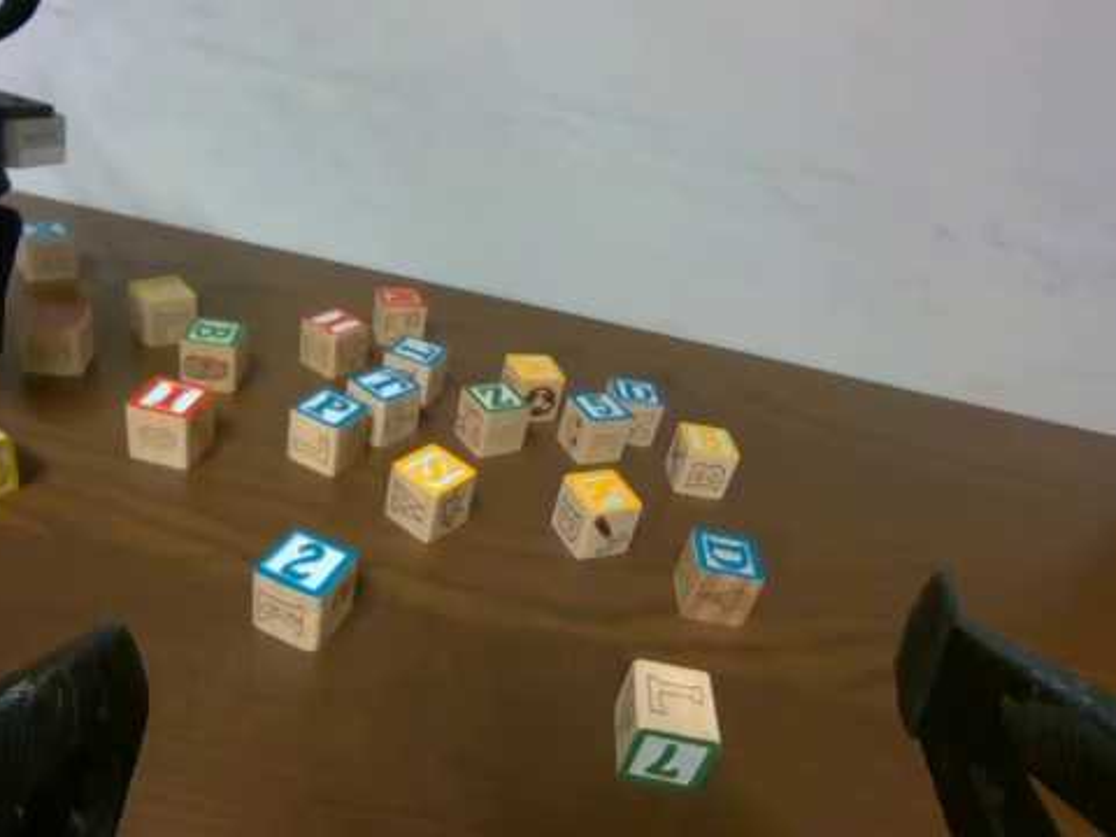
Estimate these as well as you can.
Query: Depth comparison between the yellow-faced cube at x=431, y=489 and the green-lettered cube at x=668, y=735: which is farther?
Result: The yellow-faced cube.
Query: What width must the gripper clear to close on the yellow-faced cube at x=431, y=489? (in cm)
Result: 4.2 cm.
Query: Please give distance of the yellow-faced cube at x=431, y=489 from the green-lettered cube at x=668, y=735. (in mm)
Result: 145 mm.
